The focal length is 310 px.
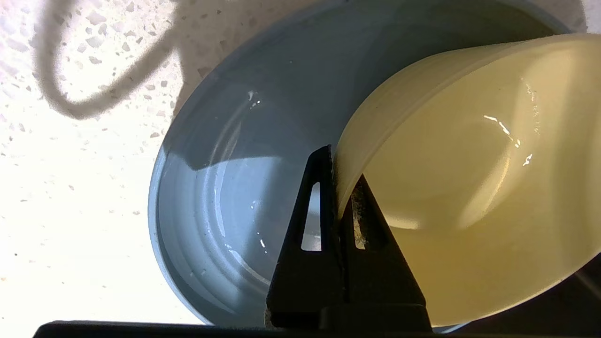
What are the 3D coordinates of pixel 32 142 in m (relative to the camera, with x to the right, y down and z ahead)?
(-0.106, -0.012, 0.118)

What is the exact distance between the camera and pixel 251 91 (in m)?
0.123

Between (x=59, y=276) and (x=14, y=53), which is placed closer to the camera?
(x=14, y=53)

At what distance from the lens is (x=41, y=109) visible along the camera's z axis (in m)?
0.112

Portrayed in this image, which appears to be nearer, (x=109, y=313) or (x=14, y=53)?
(x=14, y=53)

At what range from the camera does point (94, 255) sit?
0.500 feet

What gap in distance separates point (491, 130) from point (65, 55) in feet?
0.592

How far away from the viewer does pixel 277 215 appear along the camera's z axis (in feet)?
0.507

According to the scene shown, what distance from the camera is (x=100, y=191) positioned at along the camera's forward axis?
5.23 inches

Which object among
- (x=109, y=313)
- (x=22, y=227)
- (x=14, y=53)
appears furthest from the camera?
(x=109, y=313)

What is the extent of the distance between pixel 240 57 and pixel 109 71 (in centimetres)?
4.7

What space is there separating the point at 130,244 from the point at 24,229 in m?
0.045

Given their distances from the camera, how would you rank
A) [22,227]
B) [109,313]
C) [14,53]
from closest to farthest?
[14,53], [22,227], [109,313]

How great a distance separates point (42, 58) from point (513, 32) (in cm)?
17.3

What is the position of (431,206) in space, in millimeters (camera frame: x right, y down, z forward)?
(71, 18, 168)

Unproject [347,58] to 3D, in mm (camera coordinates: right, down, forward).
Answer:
(18, -46, 122)

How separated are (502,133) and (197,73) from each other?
14.3 cm

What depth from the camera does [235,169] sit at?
0.453 feet

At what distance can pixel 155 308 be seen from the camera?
0.180 metres

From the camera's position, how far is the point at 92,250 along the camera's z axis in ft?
0.493

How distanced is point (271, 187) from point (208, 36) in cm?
7.0

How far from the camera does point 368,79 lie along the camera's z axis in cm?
12.8
